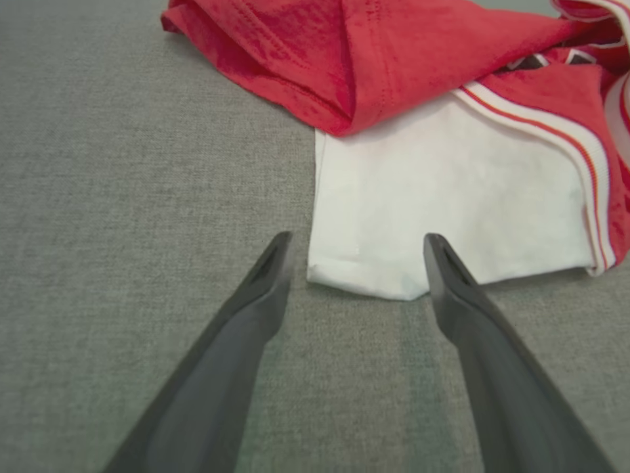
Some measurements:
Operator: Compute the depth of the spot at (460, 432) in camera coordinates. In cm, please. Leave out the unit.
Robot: 9.5
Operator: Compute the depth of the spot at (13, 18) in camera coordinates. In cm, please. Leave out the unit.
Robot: 21.3
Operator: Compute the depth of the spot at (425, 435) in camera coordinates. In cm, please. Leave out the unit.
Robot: 9.5
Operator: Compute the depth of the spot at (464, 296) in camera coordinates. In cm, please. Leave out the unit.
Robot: 7.7
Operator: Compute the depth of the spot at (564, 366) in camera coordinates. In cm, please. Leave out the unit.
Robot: 10.5
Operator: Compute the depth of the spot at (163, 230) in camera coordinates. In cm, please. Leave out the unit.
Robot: 12.3
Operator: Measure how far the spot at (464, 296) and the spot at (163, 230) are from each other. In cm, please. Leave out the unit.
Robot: 10.5
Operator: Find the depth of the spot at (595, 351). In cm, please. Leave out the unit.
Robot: 10.7
